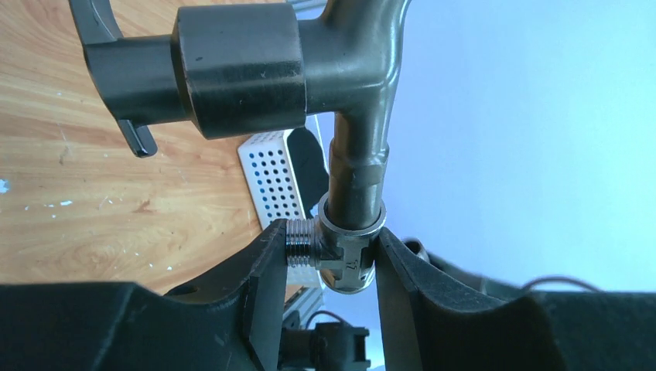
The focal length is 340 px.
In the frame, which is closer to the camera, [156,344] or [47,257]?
[156,344]

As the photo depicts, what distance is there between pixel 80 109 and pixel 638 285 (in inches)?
40.23

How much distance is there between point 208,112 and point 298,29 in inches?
1.18

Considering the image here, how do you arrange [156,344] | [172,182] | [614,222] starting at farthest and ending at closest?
[614,222] > [172,182] > [156,344]

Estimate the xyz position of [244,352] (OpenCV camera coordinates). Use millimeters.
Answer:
(-19, 35, 71)

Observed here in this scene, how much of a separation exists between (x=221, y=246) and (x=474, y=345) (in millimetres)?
437

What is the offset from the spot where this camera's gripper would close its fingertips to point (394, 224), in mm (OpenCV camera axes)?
(155, 72, 697)

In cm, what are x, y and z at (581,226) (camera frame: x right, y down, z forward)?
(55.9, 8.6, 74.6)

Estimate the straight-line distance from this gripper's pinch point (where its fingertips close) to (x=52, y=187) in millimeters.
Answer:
224

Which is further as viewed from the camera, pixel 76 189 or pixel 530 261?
pixel 530 261

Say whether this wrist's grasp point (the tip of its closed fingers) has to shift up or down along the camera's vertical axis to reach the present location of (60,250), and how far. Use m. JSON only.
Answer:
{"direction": "down", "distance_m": 0.027}

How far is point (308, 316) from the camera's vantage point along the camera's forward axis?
2.451 feet

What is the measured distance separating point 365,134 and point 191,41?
0.05 metres

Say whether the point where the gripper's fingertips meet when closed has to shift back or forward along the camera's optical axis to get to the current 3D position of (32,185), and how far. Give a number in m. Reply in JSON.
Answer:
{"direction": "forward", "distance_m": 0.077}

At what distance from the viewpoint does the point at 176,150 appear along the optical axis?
14.77 inches

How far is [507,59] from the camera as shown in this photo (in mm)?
776

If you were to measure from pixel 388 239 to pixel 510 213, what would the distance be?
0.77 m

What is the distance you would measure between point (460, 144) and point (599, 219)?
1.129 ft

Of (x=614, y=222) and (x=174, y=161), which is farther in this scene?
(x=614, y=222)

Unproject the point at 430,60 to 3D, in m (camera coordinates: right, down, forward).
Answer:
(0.238, -0.316, 0.820)

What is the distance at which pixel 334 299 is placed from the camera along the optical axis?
0.89 m

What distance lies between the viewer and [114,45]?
0.258 ft

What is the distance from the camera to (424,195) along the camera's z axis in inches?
32.61

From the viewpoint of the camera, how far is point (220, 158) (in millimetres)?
463

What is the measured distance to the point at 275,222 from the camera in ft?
0.46

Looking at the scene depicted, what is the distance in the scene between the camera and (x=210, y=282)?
0.259 ft

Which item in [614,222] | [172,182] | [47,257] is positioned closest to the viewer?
[47,257]
